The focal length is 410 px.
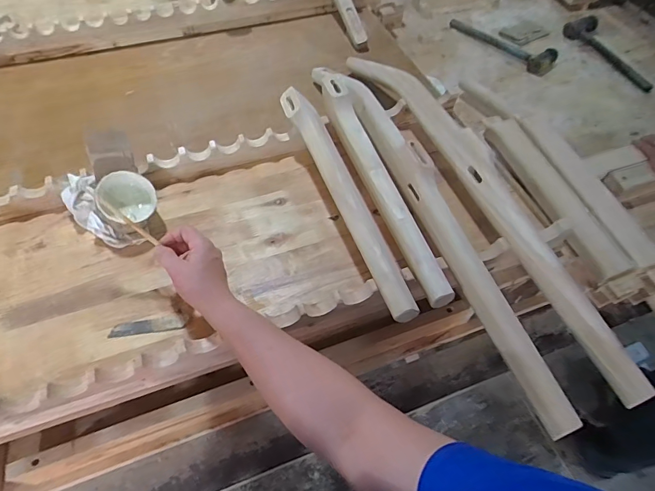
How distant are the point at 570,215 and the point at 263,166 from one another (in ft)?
1.66

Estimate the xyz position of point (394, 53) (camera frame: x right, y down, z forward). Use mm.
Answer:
(148, -425, 903)

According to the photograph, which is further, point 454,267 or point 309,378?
point 454,267

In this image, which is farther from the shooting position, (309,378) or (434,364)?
(434,364)

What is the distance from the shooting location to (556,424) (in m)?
0.44

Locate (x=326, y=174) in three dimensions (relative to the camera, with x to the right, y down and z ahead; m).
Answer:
(-0.001, -0.106, 0.609)

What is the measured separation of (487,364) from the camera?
72.8 cm

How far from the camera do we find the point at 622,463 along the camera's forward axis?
1.17 meters

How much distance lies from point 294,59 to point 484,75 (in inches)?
20.36

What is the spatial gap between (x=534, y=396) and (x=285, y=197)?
44.3 cm

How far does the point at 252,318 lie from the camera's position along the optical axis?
0.47 m

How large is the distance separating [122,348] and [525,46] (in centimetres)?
127.0

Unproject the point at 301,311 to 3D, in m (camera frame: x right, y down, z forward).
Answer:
(-0.032, 0.081, 0.506)

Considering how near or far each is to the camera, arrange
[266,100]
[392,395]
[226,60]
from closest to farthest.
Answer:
[392,395]
[266,100]
[226,60]

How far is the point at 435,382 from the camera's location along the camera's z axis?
0.70 m

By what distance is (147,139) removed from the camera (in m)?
0.78

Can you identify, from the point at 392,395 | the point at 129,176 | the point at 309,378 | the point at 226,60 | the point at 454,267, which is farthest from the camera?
the point at 226,60

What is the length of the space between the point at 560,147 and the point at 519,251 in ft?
1.03

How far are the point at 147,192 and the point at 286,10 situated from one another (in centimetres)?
61.6

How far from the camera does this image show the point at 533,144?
2.487 ft

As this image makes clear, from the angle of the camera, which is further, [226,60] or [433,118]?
[226,60]

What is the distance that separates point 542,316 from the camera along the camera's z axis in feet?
2.37

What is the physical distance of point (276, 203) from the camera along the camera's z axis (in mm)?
664
